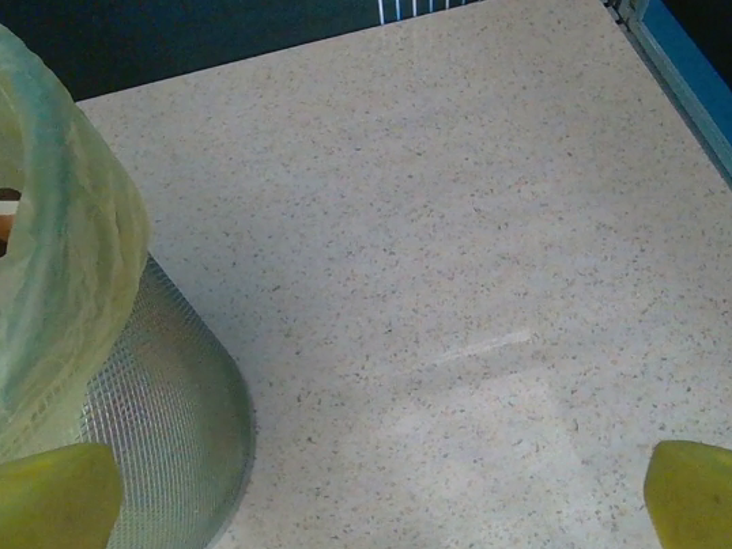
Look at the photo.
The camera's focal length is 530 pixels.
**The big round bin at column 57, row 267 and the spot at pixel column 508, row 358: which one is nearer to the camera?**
the big round bin at column 57, row 267

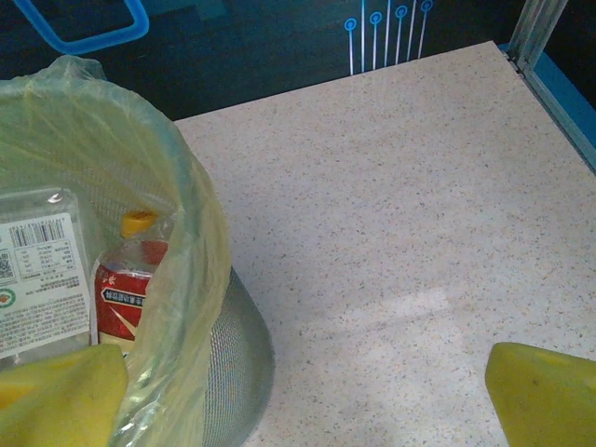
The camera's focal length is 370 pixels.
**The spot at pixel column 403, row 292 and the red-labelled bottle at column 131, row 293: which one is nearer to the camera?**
the red-labelled bottle at column 131, row 293

